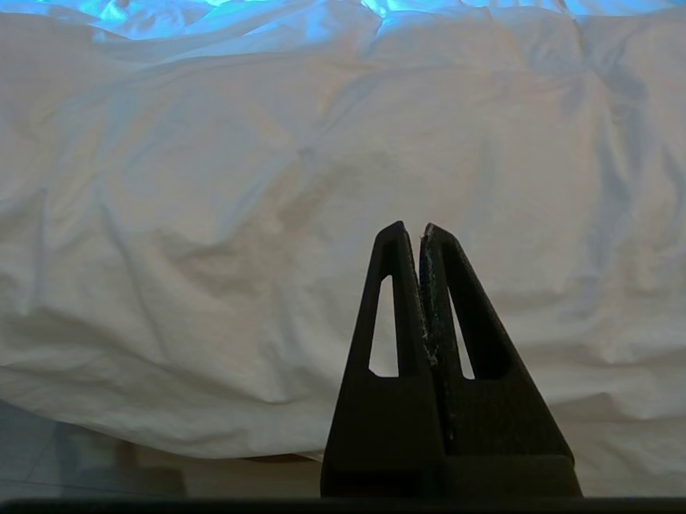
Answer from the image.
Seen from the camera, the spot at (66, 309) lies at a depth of 15.8 in.
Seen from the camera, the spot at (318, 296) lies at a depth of 15.8 in.
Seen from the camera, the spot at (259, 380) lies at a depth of 15.1 in.
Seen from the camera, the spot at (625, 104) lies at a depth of 17.3 in.
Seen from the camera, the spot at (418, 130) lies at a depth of 17.0 in.
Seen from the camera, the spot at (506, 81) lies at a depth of 19.4 in.
